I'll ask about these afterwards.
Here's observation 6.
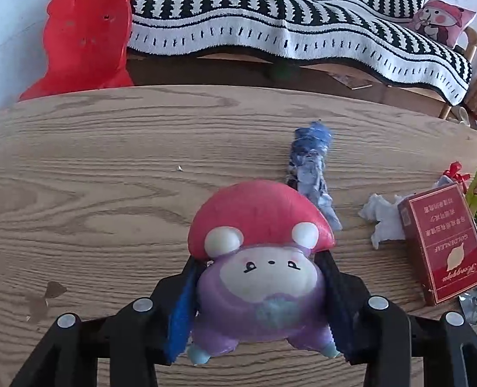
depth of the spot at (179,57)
around 804 mm
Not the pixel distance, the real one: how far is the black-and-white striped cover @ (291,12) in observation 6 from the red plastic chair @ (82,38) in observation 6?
around 674 mm
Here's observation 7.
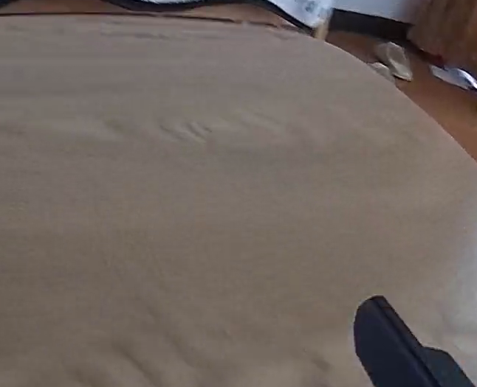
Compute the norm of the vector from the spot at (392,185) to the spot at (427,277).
around 73 mm
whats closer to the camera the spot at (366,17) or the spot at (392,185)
the spot at (392,185)
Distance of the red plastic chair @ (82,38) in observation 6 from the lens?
around 643 mm
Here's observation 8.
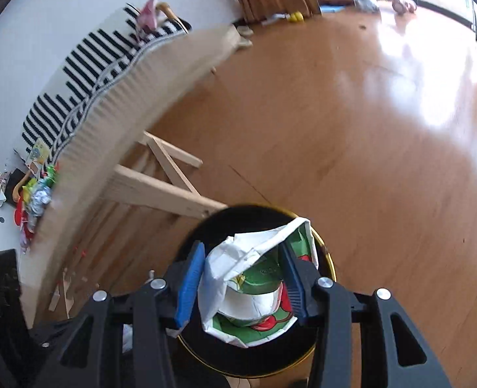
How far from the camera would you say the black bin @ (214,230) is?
around 308 mm
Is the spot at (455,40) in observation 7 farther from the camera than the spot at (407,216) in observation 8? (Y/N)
Y
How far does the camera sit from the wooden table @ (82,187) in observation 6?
around 211 mm
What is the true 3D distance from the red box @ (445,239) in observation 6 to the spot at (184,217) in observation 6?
around 200 mm
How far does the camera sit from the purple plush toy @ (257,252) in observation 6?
around 96 mm
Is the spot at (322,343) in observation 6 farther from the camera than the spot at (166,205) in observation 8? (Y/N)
N
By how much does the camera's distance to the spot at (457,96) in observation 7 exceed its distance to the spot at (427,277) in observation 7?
around 1446 mm
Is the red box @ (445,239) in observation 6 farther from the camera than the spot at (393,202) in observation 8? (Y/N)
N
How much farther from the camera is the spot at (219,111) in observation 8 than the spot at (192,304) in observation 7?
716 mm
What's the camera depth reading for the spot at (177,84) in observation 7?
around 316 mm
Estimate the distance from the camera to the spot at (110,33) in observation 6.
around 640 mm
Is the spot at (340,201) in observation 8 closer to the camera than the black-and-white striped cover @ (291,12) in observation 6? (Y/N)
Y
